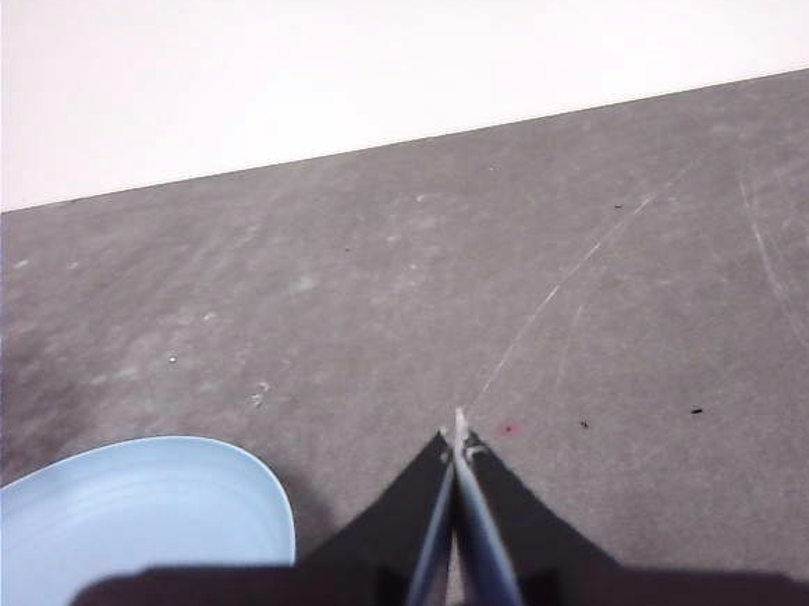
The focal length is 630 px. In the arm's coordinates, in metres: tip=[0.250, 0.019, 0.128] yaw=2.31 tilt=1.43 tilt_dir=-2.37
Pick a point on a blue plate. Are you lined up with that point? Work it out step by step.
Blue plate: at (131, 506)
Where the gripper would land if lowered vertically: below the image
Error right in the image ≈ -0.178 m
Error up in the image ≈ 0.121 m
Image right, in the arm's axes = (cos(yaw), sin(yaw)) = (cos(2.31), sin(2.31)) = (-0.674, 0.739)
Image up, in the arm's axes = (-sin(yaw), cos(yaw)) = (-0.739, -0.674)
Move = error right × image right + error up × image up = -0.178 × (-0.674, 0.739) + 0.121 × (-0.739, -0.674) = (0.031, -0.213) m
Goal = tip + move = (0.250, 0.019) + (0.031, -0.213) = (0.281, -0.194) m
Distance to move = √(0.031² + (-0.213)²) = 0.215 m
Lined up (within 0.02 m)? 0.215 ≥ 0.02, so no
